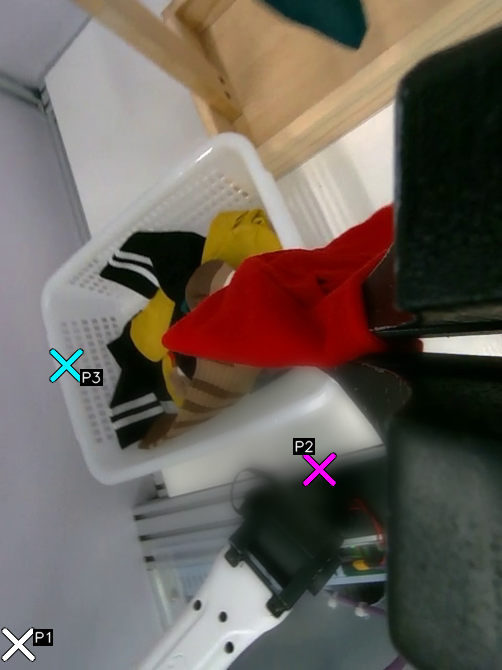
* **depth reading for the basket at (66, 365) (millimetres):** 505
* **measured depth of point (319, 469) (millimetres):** 444
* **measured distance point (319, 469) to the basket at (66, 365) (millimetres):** 328
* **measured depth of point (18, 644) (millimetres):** 435
